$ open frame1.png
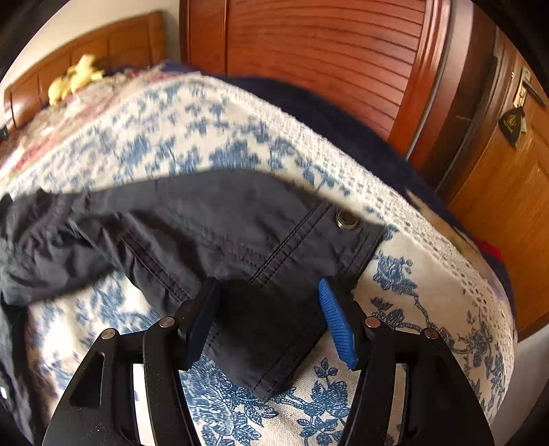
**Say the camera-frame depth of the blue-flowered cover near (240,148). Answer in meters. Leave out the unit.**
0.216

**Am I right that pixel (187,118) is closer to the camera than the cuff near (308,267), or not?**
No

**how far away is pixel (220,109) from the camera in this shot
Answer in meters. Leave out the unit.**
0.273

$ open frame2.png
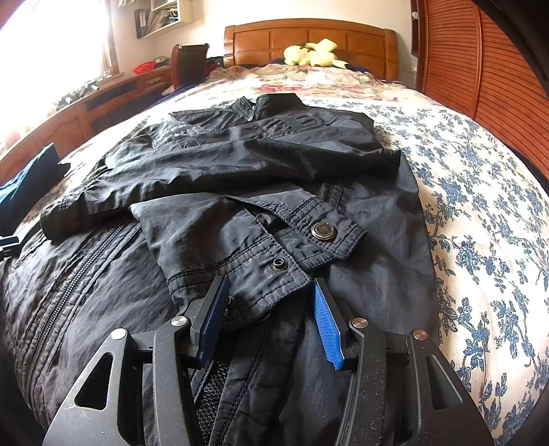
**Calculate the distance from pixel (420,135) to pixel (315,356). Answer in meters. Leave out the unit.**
0.459

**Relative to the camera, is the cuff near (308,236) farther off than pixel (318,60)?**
No

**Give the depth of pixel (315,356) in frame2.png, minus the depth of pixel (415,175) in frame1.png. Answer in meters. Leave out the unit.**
-0.117

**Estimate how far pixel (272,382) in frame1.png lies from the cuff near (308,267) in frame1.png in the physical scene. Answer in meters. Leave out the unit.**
0.071

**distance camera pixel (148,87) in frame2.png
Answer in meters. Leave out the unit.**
1.217

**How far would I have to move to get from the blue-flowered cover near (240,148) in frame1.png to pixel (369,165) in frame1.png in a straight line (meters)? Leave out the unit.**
0.138

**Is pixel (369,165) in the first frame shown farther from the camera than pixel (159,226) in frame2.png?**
Yes

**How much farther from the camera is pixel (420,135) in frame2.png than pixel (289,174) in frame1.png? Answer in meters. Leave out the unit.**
0.139

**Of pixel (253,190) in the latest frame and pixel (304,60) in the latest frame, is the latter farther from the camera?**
Yes

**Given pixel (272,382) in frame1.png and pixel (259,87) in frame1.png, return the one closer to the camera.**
pixel (272,382) in frame1.png

